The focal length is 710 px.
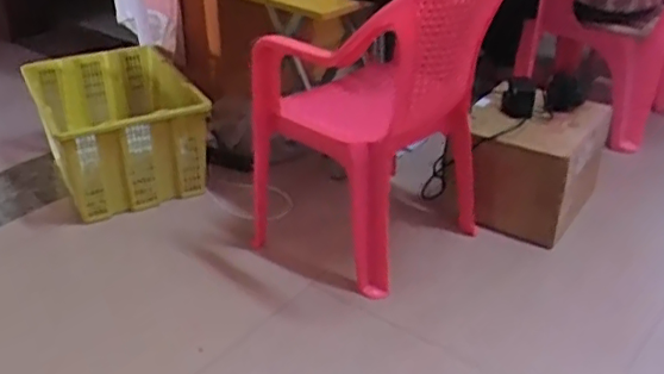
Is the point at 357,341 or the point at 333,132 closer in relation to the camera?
the point at 357,341

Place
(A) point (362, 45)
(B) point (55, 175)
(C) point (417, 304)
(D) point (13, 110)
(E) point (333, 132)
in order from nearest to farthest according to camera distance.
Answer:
(A) point (362, 45)
(E) point (333, 132)
(C) point (417, 304)
(B) point (55, 175)
(D) point (13, 110)

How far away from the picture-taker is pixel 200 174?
1.61 metres

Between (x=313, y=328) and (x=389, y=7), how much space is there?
0.59 metres

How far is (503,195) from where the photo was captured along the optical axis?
1.40m

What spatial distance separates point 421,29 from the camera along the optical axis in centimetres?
108.6

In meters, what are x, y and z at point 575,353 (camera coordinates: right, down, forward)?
(0.514, 0.351, 1.494)

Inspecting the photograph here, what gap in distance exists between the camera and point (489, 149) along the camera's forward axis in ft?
4.46

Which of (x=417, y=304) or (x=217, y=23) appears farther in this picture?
(x=217, y=23)

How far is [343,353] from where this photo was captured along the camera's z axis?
49.01 inches

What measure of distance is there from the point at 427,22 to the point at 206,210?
77.8 cm

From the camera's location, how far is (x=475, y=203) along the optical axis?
57.76 inches

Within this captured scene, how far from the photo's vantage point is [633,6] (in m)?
1.72

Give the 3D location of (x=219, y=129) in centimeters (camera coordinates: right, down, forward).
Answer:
(-30.2, -15.5, 190.1)

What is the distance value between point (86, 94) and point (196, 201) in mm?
484

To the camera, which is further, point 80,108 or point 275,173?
point 80,108

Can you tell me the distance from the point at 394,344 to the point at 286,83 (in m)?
0.74

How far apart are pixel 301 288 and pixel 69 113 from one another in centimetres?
87.6

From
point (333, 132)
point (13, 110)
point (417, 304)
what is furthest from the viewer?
point (13, 110)

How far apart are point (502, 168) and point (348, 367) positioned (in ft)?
1.57

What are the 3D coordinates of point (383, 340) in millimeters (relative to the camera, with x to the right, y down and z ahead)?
(91, 270, 1248)

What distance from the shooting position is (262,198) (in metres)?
1.42

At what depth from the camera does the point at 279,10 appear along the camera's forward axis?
5.224ft
